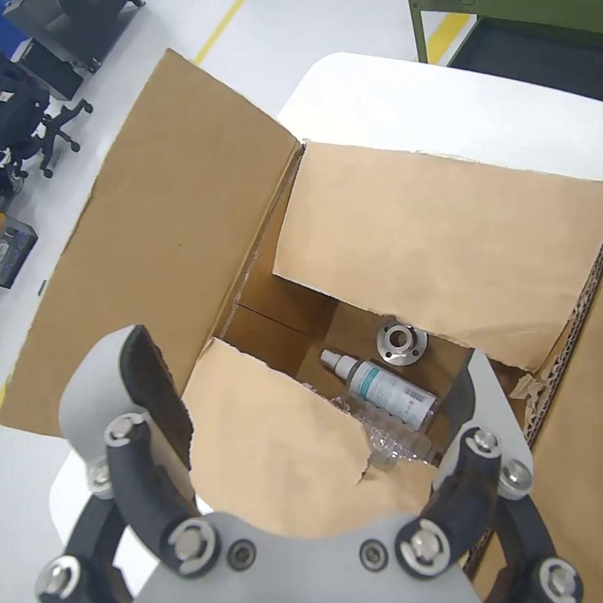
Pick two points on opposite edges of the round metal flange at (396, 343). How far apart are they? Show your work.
Real size ≈ 5.5 cm
Edge pixels: (376, 337), (424, 353)
Apparent size = √((424 - 376)² + (353 - 337)²) = 51 px
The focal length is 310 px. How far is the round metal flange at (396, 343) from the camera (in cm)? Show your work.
Distance = focal length · real size / apparent size = 310 · 5.5 / 51 = 33.4 cm
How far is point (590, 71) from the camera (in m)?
0.769
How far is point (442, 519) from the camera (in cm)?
6.7
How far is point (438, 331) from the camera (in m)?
0.218
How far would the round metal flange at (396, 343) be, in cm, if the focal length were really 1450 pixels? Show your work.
Distance = focal length · real size / apparent size = 1450 · 5.5 / 51 = 156.4 cm
